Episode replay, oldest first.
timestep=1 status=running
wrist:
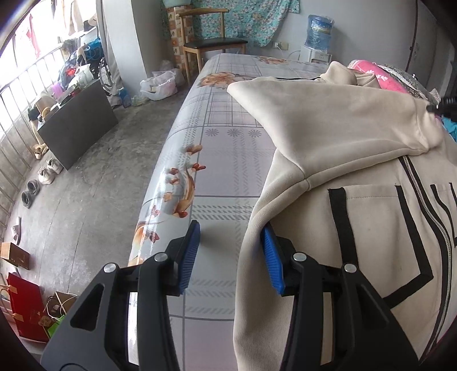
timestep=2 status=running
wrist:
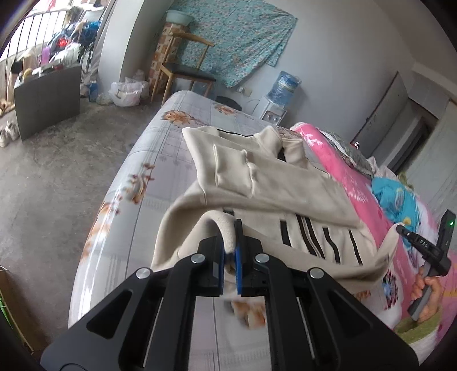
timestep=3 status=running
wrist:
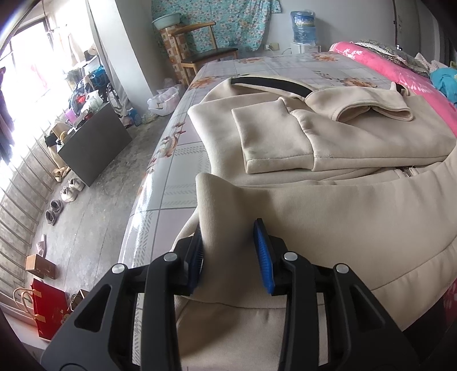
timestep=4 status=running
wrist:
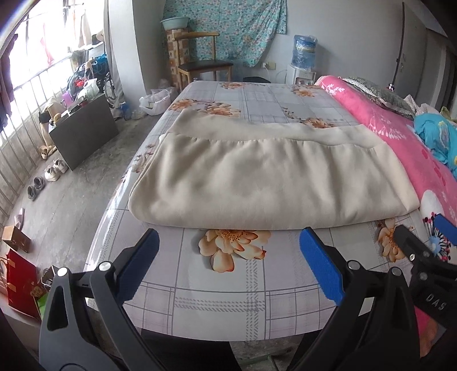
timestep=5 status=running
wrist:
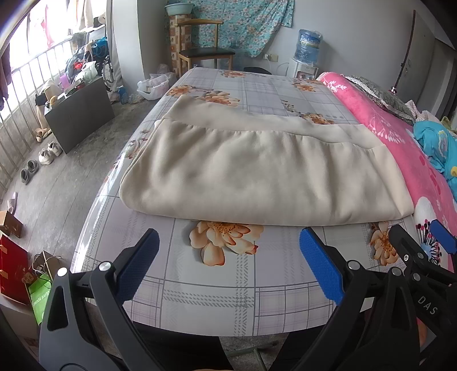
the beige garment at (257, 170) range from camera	0.23 meters
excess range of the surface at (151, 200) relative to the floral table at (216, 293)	0.04 meters
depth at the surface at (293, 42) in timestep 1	1.32 meters
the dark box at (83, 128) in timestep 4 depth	0.95 meters
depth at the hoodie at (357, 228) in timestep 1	0.11 meters
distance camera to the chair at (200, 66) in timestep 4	1.21 meters
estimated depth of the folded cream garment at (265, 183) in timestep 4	0.23 meters
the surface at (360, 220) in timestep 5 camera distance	0.20 meters
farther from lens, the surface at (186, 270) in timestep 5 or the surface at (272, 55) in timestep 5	the surface at (272, 55) in timestep 5
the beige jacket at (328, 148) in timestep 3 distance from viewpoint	0.14 meters
